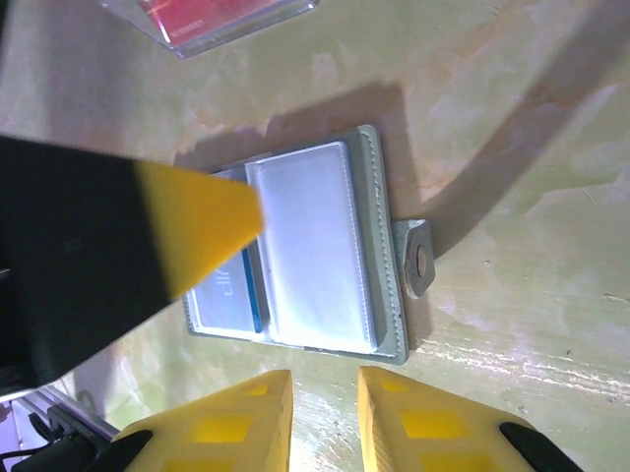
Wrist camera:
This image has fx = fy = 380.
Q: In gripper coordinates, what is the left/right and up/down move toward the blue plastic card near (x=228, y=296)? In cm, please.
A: 5.3 centimetres left, 5.3 centimetres down
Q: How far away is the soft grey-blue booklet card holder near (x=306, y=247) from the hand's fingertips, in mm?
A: approx. 96 millimetres
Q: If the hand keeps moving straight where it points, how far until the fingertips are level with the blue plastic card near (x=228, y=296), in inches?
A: approx. 4.7 inches
